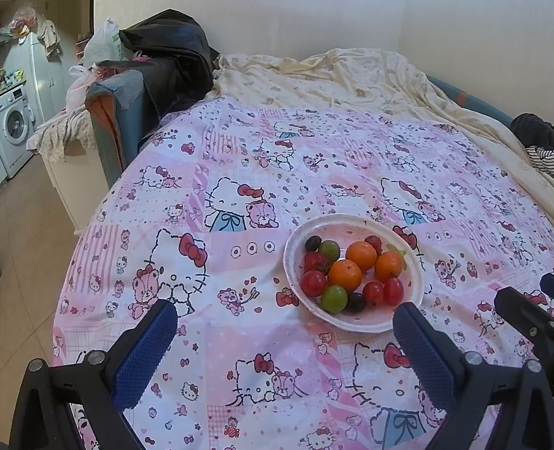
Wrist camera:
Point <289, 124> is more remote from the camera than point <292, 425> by 520 mm.
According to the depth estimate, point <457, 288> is 315 mm from the camera.
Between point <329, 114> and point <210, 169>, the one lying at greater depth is point <329, 114>.
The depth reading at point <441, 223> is 406 mm.
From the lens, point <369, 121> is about 794 mm away.
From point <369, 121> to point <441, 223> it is 526 mm.
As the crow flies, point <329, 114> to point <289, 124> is 188 mm.
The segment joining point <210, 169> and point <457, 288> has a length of 470 mm.
